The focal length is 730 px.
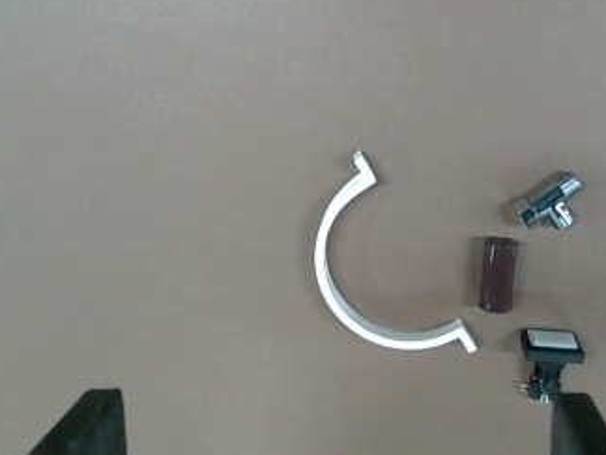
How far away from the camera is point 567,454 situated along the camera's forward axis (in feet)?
0.470

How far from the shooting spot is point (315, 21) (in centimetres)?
60.3

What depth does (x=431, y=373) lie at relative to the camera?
0.666 m

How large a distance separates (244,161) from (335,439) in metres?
0.270

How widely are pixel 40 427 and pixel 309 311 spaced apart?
0.910 feet

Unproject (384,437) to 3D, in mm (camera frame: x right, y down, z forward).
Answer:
(76, 193, 685)

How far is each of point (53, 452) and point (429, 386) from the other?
569mm

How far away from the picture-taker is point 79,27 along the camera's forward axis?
627 millimetres

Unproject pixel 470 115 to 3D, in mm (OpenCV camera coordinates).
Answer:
(143, -96, 606)

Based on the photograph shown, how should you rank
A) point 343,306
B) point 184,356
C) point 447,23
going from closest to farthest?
point 447,23 → point 343,306 → point 184,356

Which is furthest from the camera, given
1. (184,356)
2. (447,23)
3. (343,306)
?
(184,356)

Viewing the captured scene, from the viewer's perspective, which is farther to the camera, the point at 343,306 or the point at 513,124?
the point at 343,306

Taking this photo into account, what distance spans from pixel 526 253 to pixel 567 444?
1.671 ft

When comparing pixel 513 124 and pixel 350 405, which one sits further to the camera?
pixel 350 405

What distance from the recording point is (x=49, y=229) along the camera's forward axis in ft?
2.209

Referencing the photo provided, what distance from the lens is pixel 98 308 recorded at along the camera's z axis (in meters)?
0.686

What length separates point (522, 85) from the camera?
1.952 ft

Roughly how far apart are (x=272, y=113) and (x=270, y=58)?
0.046m

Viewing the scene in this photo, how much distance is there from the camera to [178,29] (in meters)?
0.617

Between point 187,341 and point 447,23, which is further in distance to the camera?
point 187,341

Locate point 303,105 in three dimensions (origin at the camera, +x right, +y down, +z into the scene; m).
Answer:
(0.001, -0.105, 0.621)

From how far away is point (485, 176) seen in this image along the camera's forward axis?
0.617 m
